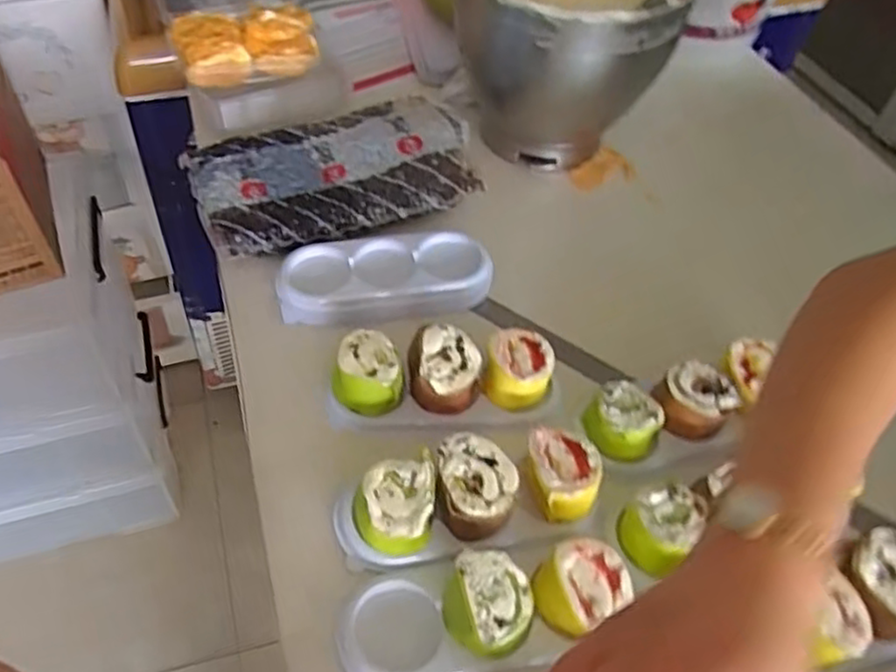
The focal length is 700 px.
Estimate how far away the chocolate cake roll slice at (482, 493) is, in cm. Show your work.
Edges: (473, 433), (473, 542)
True size ≈ 8.4 cm
Size in pixels = 542 − 433 = 109 px
Depth = focal length × true size ÷ size in pixels = 700 × 8.4 ÷ 109 = 53.9 cm
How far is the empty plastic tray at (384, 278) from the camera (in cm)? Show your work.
Edges: (276, 294), (494, 266)
True size ≈ 22.0 cm
Size in pixels = √((494 − 276)² + (294 − 266)²) = 220 px
Depth = focal length × true size ÷ size in pixels = 700 × 22.0 ÷ 220 = 70.0 cm
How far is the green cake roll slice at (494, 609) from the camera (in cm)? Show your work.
Edges: (488, 549), (488, 657)
True size ≈ 7.5 cm
Size in pixels = 657 − 549 = 108 px
Depth = focal length × true size ÷ size in pixels = 700 × 7.5 ÷ 108 = 48.6 cm
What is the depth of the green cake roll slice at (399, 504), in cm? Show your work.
Edges: (393, 459), (393, 557)
True size ≈ 7.4 cm
Size in pixels = 557 − 459 = 98 px
Depth = focal length × true size ÷ size in pixels = 700 × 7.4 ÷ 98 = 52.9 cm
